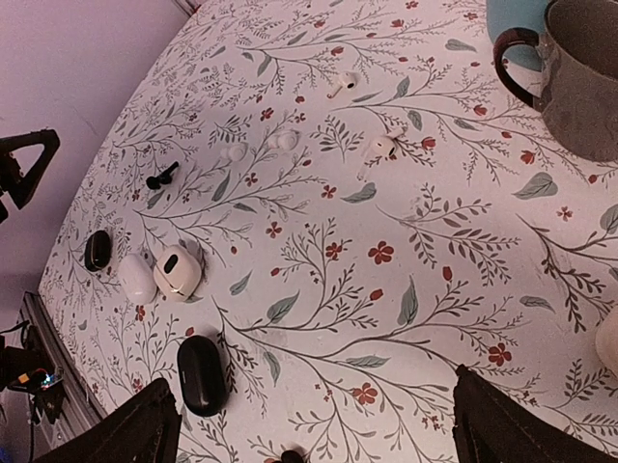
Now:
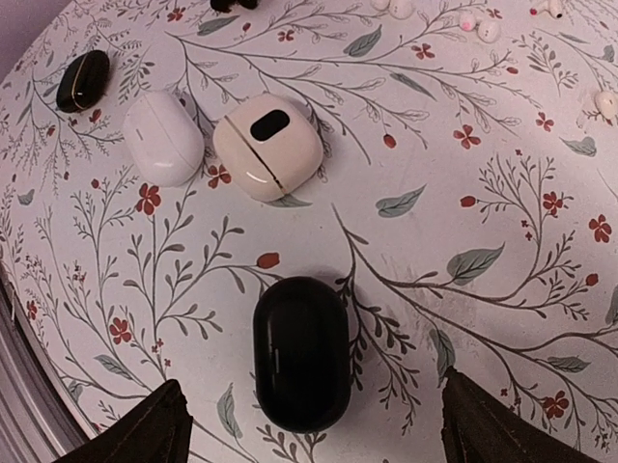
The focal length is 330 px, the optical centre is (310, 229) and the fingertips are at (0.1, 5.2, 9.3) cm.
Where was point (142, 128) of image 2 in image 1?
[125, 277]
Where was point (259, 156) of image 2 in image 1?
[168, 282]
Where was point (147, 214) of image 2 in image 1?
[140, 321]
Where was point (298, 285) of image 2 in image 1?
[189, 339]
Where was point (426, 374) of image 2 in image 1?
[266, 379]
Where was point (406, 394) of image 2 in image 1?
[258, 393]
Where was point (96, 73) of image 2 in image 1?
[101, 246]
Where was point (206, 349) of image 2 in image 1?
[172, 384]
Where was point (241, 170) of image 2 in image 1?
[165, 290]
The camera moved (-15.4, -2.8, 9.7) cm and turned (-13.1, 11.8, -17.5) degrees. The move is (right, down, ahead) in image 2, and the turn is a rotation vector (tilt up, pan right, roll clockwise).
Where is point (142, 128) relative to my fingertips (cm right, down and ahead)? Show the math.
Same point in image 1: (125, 277)
Lens distortion: too large to triangulate
Estimated depth ≈ 15.7 cm
Right of the camera ≈ -9.1 cm
Down from the camera ≈ -5.5 cm
Offset = (right, down, depth) - fingertips = (-9.1, -5.5, 15.7) - (0.1, 5.2, 9.3) = (-9.2, -10.7, 6.4) cm
Between the fingers? no
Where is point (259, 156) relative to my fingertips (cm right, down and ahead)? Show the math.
Same point in image 1: (168, 282)
Lens distortion: too large to triangulate
Estimated depth ≈ 14.2 cm
Right of the camera = (x - centre x) × depth / focal length = (259 - 310) × 14.2 / 330 = -2.2 cm
Down from the camera = (y - centre y) × depth / focal length = (156 - 229) × 14.2 / 330 = -3.1 cm
Offset = (right, down, depth) - fingertips = (-2.2, -3.1, 14.2) - (0.1, 5.2, 9.3) = (-2.3, -8.3, 4.9) cm
Between the fingers? no
